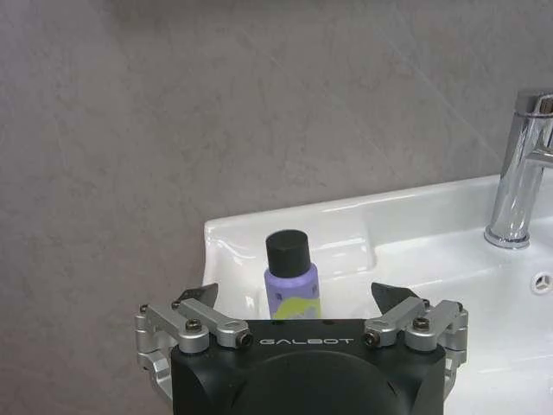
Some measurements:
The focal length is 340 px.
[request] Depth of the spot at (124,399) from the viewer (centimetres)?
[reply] 56.6 cm
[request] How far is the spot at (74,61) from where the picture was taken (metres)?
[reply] 0.376 m
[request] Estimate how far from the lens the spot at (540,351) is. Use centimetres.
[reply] 41.1 cm
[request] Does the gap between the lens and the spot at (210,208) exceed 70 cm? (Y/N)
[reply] N
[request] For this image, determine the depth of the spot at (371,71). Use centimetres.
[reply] 41.4 cm
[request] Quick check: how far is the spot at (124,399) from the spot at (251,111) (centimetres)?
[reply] 51.5 cm
